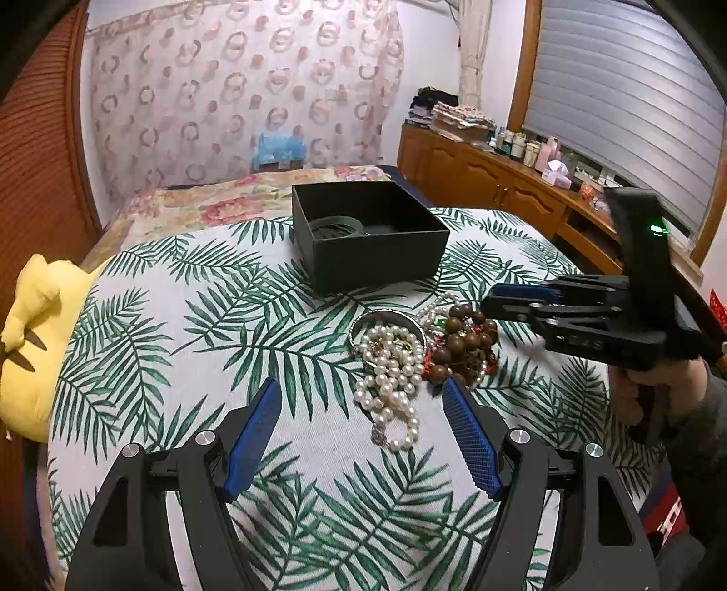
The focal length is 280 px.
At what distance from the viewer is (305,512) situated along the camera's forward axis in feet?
0.41

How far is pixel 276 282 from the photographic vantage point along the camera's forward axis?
0.25 meters

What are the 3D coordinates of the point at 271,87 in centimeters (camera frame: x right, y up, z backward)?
(-62.5, 151.5, -138.7)

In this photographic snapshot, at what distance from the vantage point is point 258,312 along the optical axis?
22.4 centimetres

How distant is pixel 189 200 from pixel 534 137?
2.11m

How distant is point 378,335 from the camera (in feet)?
0.69

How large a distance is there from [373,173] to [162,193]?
3.570ft

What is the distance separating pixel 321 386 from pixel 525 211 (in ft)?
4.63

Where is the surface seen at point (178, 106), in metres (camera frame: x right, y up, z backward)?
(-1.224, 1.347, -1.170)

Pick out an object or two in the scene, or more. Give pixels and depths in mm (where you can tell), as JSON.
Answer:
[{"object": "silver bangle", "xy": [386, 315]}, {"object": "black open box", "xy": [370, 237], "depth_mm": 218}, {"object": "pearl necklace", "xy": [391, 387]}, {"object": "yellow plush toy", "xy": [32, 337]}, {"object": "wooden sideboard", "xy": [509, 187], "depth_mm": 1226}, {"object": "green bangle", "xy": [335, 221]}]

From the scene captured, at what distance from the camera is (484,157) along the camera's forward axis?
52.02 inches

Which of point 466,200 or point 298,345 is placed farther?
point 466,200

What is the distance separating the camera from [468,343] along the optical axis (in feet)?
0.65

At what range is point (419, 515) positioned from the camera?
128 millimetres

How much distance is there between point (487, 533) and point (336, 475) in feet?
0.34

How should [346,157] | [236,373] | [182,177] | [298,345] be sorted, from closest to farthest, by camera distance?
[236,373] < [298,345] < [182,177] < [346,157]

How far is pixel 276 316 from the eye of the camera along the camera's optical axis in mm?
223

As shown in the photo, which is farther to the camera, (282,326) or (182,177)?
(182,177)
